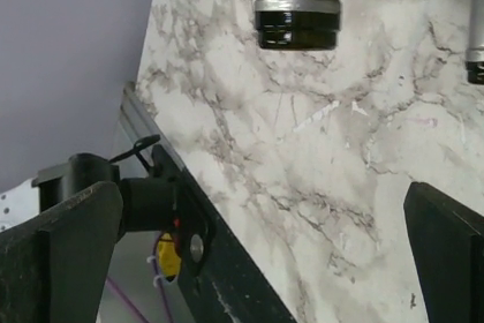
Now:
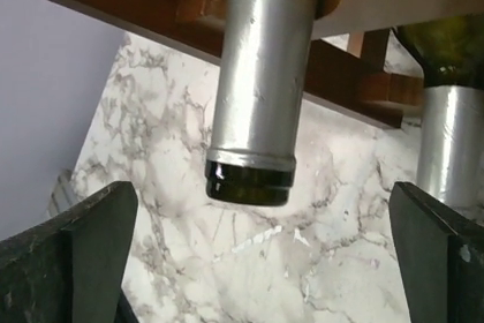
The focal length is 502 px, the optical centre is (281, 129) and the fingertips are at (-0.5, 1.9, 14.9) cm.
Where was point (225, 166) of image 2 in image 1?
[272, 14]
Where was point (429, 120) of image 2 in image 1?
out of view
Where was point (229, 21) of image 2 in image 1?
out of view
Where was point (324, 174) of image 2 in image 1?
[377, 43]
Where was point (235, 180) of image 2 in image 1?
[283, 26]
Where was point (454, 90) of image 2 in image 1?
out of view
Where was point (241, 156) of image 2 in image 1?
[286, 1]
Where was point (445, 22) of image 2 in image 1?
out of view
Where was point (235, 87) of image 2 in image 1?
out of view
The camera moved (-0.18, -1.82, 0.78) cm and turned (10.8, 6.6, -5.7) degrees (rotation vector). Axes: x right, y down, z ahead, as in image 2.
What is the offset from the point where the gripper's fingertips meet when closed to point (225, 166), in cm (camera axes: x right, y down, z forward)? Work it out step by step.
In image 1: (272, 14)
Lens distortion: small
Corrected for the turn = (272, 14) rotated by (-10.8, -6.6, 5.7) degrees = (221, 107)
Shift in y = 107 − 166 = -59 px
Pixels from centre = 107 − 129 = -22 px
Depth = (focal length × move down − pixels from centre × move ahead) ÷ shift = (502 × (-1.82) − (-22) × 0.78) ÷ (-59) = (-913.64 − (-17.16)) ÷ (-59) = -896.48 ÷ (-59) = 15.2 cm
Right of the camera = (x − centre x) × depth ÷ focal length = (225 − 281) × 15.2 ÷ 502 = -1.7 cm
Down from the camera = (y − centre y) × depth ÷ focal length = (166 − 129) × 15.2 ÷ 502 = 1.1 cm
Offset = (right, down, depth) − fingertips = (-1.7, 1.1, 15.2) − (-0.5, 1.9, 14.9) = (-1.2, -0.8, 0.3) cm
Between the fingers? maybe
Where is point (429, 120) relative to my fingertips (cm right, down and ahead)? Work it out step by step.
In image 1: out of view, so can't triangulate
Depth ≈ 22.9 cm
Right of the camera = (x − centre x) × depth ÷ focal length = (429 − 281) × 22.9 ÷ 502 = 6.8 cm
Down from the camera = (y − centre y) × depth ÷ focal length = (120 − 129) × 22.9 ÷ 502 = -0.4 cm
Offset = (right, down, depth) − fingertips = (6.8, -0.4, 22.9) − (-0.5, 1.9, 14.9) = (7.3, -2.3, 8.0) cm
Between the fingers? no
